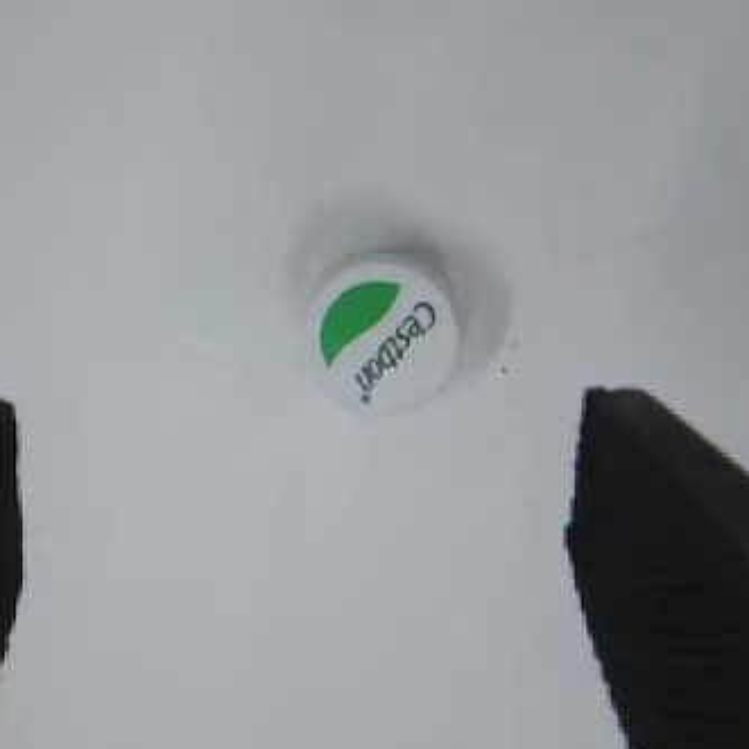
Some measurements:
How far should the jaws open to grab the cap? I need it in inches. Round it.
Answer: 1 inch
